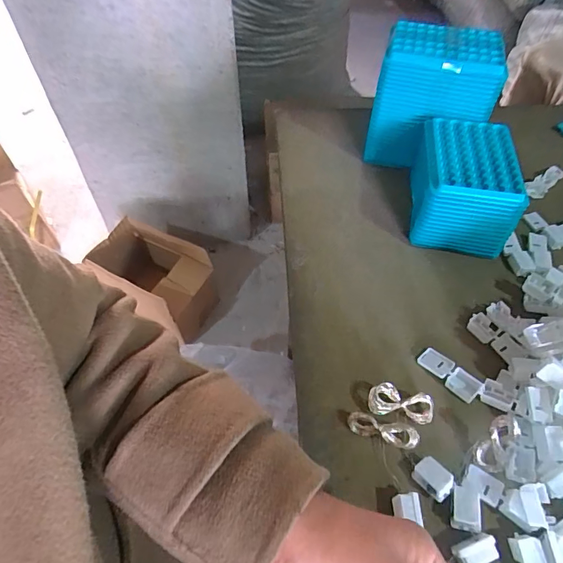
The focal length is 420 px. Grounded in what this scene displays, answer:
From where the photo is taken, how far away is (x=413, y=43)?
1.454 feet

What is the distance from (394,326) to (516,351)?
0.352ft

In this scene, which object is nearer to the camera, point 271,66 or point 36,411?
point 36,411

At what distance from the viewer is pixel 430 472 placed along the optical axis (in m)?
0.31

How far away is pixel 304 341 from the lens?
0.39 metres

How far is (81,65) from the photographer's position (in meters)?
0.87

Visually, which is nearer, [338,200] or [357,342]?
[357,342]

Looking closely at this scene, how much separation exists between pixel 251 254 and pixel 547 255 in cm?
99.4

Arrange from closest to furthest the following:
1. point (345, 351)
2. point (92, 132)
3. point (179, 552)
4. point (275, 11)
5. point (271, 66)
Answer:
1. point (179, 552)
2. point (345, 351)
3. point (92, 132)
4. point (275, 11)
5. point (271, 66)

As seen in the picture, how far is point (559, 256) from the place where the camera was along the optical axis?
18.10 inches

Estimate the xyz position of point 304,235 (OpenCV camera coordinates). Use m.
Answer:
(0.026, -0.051, 0.469)

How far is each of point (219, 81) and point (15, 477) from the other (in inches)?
35.91

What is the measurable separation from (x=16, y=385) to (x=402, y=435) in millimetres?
272

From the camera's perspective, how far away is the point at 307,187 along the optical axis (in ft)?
1.69

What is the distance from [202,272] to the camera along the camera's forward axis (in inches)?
44.82

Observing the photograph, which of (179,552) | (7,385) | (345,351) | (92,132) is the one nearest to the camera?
(7,385)

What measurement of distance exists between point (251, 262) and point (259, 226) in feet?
0.43

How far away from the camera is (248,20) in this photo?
45.54 inches

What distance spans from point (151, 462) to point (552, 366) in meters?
0.30

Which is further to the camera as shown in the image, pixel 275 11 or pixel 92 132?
pixel 275 11

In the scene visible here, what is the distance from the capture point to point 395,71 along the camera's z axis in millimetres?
448

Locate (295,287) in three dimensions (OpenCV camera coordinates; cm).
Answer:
(1.4, 0.6, 42.6)

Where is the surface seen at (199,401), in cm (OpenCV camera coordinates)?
(-4.9, 7.2, 25.3)
